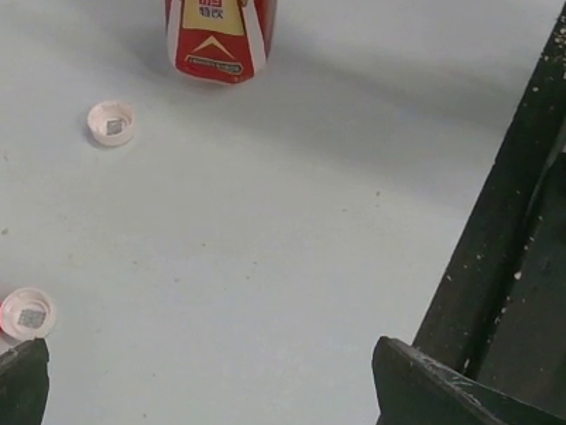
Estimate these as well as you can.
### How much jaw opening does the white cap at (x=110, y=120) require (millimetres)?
30 mm

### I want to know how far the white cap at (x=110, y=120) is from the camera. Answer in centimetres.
37.2 cm

